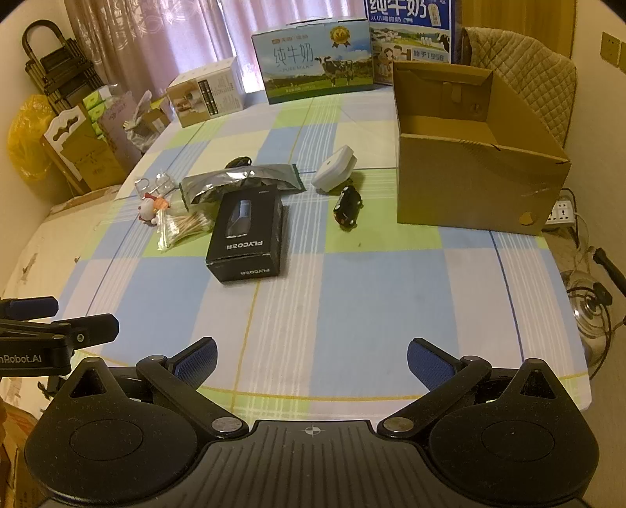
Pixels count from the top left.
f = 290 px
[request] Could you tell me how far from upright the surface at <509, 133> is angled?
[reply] 2 degrees
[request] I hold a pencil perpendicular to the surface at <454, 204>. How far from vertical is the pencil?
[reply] 90 degrees
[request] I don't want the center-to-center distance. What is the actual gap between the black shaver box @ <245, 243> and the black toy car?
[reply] 2.5 inches
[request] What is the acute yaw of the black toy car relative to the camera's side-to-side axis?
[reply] 70 degrees
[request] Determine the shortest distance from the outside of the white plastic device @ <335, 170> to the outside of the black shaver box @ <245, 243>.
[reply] 2.3 inches
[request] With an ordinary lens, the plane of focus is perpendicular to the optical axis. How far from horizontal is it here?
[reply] 39 degrees
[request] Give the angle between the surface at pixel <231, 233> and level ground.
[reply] 1 degree
